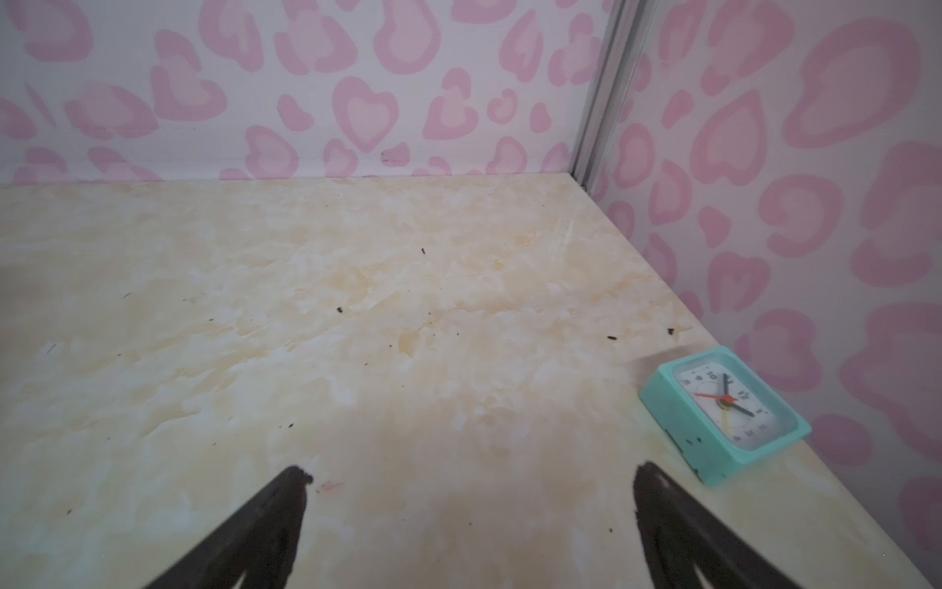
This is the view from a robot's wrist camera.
side-to-side offset of the small teal clock seen at (x=724, y=413) from fingertips
A: left: 0.151 meters B: right: 0.151 meters
B: right: 0.151 meters
What is the depth gap between the gripper fingertips and the small teal clock seen at (x=724, y=413), along the approach direction only?
A: 0.079 meters B: 0.039 meters
A: 0.079 meters
